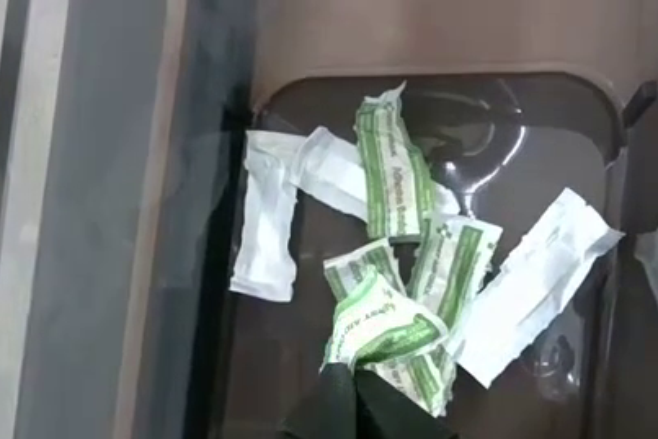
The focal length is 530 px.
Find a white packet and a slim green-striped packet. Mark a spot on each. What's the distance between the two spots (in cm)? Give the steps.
White packet: pixel (521, 301), depth ≈ 15.8 cm
Slim green-striped packet: pixel (394, 162), depth ≈ 17.2 cm
Difference in the image plane ≈ 5.8 cm
Depth difference = 17.2 − 15.8 = 1.4 cm
Straight-line distance = √(difference in the image plane² + depth difference²) = √(5.8² + 1.4²) = 6.0 cm
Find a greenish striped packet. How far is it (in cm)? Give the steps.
Location: (459, 243)
Edge pixels: (419, 257), (482, 279)
Size in pixels = √((482 − 419)² + (279 − 257)²) = 67 px
Physical size ≈ 2.0 cm
Depth = focal length × physical size ÷ size in pixels = 530 × 2.0 ÷ 67 = 15.8 cm
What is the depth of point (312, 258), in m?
0.18
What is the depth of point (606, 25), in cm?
15.9
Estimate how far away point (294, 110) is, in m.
0.19
